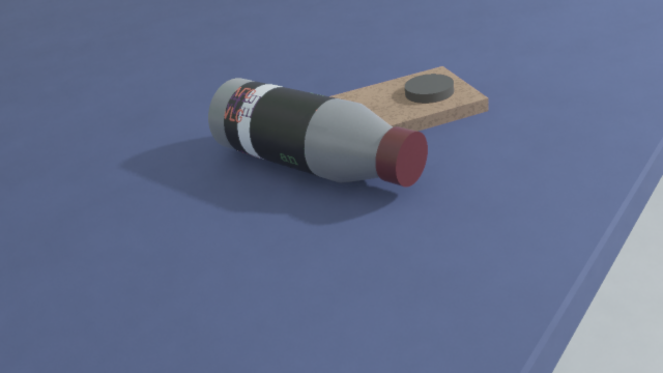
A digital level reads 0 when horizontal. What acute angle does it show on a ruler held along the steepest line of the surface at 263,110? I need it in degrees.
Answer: 39
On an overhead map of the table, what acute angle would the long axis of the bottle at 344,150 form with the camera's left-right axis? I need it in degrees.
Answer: 40
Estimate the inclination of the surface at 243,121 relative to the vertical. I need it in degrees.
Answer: 27
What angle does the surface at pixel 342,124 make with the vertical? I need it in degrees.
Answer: 55
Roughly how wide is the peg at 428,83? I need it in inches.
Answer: 1.3
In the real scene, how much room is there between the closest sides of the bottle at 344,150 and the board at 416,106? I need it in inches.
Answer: 0.3
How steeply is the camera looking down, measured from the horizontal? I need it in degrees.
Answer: 32
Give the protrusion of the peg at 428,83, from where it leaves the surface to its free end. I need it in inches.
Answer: 0.3
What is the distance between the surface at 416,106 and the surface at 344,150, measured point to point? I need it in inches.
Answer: 3.9
